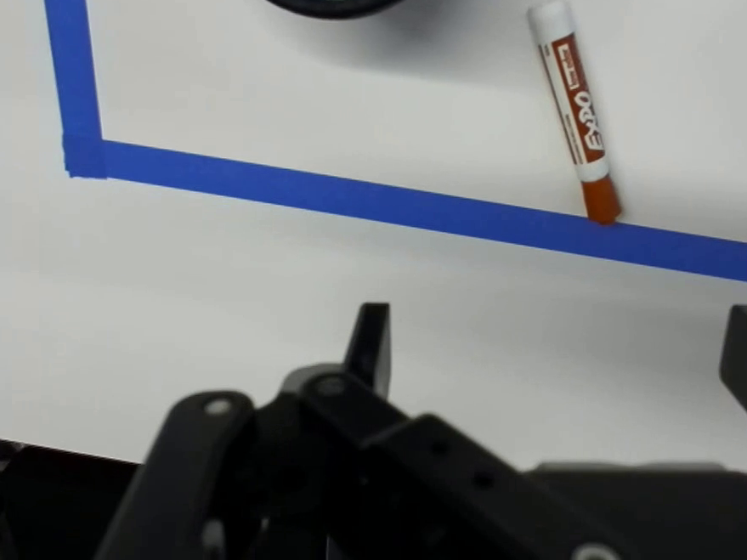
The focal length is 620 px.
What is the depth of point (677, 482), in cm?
9.4
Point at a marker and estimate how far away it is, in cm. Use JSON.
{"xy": [548, 17], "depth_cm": 28.8}
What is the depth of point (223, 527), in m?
0.089
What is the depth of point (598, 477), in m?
0.095
